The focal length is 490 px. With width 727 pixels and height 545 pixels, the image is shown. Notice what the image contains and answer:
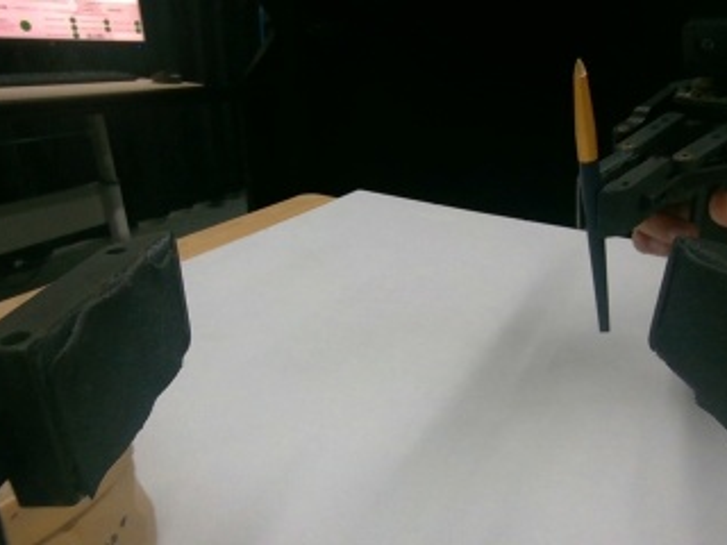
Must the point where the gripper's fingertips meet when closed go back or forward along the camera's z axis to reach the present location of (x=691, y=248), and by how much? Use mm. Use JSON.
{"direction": "back", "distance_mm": 32}

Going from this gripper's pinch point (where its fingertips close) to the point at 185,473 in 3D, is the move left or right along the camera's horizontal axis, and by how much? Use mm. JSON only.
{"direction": "left", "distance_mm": 107}

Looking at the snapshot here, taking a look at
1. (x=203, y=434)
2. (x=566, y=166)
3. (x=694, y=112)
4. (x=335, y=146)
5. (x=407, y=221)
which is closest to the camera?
(x=694, y=112)

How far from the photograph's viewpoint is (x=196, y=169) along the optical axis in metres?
2.610

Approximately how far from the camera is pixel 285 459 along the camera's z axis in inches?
10.54

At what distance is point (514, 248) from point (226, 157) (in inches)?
96.72

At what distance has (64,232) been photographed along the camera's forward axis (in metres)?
1.764

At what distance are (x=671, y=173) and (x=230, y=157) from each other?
2.757m

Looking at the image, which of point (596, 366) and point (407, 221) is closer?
point (596, 366)

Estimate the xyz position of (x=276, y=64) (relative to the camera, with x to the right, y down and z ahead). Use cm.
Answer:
(-25.6, -61.2, 145.9)

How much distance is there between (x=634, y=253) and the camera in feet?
1.744

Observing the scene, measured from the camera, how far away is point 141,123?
2304 millimetres

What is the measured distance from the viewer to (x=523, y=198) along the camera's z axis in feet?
3.599

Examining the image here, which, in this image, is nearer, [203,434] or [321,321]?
[203,434]

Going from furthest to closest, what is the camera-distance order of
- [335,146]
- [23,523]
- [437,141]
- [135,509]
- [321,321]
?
1. [335,146]
2. [437,141]
3. [321,321]
4. [135,509]
5. [23,523]

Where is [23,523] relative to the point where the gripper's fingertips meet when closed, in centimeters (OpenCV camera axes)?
(-11.9, 7.5, 4.4)

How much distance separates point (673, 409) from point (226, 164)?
107.12 inches

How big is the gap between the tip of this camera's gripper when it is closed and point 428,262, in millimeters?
404

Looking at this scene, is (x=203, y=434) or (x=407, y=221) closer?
(x=203, y=434)

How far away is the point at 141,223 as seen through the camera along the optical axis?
2443mm

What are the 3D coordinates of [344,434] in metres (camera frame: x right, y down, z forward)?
(-0.011, 0.094, 0.285)

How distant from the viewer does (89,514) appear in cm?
17.4

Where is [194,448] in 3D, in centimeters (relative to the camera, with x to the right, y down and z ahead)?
(-9.3, 9.7, 27.5)

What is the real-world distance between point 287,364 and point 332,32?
1.234m

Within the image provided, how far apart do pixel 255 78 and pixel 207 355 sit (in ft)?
4.266

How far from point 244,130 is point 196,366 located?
51.90 inches

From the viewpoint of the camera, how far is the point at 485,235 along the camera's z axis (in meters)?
0.582
